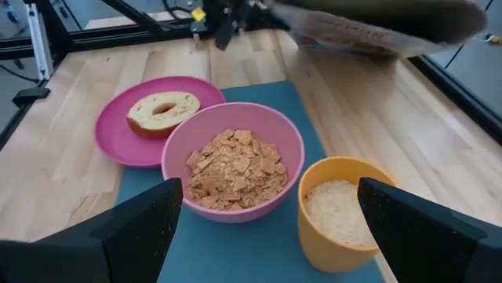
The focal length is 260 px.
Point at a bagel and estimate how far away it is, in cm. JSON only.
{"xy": [162, 109], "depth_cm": 40.1}
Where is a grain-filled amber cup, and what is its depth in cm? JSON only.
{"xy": [335, 256], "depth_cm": 19.1}
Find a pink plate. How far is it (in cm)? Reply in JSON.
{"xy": [135, 150], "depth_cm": 36.1}
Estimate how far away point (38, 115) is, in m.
0.444
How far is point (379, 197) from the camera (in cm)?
9.2
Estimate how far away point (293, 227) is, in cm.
28.3
